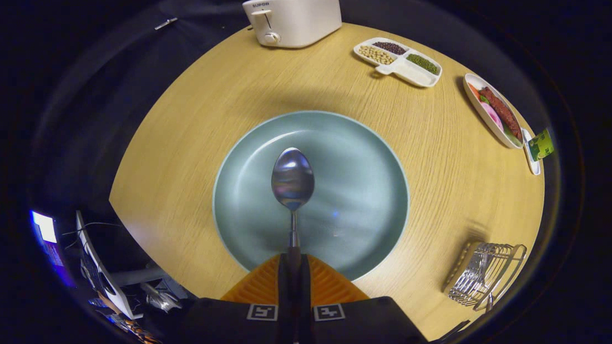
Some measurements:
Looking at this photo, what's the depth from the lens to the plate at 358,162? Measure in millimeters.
193

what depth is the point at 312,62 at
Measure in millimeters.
272

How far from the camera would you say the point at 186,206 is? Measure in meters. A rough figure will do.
0.20

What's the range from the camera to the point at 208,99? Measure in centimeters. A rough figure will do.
26

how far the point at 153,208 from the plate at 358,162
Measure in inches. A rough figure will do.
12

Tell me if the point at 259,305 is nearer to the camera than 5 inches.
yep

